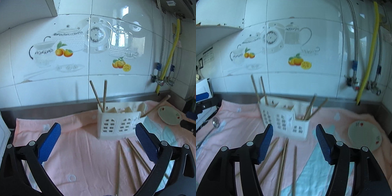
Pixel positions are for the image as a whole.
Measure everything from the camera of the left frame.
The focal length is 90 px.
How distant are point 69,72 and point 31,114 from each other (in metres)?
0.261

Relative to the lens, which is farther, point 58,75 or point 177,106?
point 177,106

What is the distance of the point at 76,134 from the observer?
1.209 feet

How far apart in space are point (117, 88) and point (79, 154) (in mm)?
331

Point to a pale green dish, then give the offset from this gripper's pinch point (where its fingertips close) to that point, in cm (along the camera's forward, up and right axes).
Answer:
[169,116], offset (33.1, -8.5, 46.4)

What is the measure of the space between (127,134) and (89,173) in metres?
0.217

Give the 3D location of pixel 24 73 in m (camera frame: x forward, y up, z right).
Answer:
(0.271, 0.094, -0.289)

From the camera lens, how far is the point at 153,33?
13.23 inches

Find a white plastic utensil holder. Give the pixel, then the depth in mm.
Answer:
(118, 122), 310 mm

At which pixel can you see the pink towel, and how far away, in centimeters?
(82, 151), 30.1 centimeters

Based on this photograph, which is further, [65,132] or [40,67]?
[65,132]

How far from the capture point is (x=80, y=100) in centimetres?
39.9

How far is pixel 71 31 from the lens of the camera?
25.9 cm

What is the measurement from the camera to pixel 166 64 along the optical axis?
422mm

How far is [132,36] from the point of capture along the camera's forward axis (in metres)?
0.324

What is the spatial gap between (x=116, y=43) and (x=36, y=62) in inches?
12.64

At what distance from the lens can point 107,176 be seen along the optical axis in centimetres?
21.5

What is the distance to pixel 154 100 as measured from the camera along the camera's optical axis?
20.92 inches

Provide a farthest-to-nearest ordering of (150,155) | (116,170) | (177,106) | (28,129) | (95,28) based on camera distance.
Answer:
1. (177,106)
2. (28,129)
3. (95,28)
4. (116,170)
5. (150,155)

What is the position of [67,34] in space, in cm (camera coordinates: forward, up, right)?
(26.0, 22.3, -11.0)
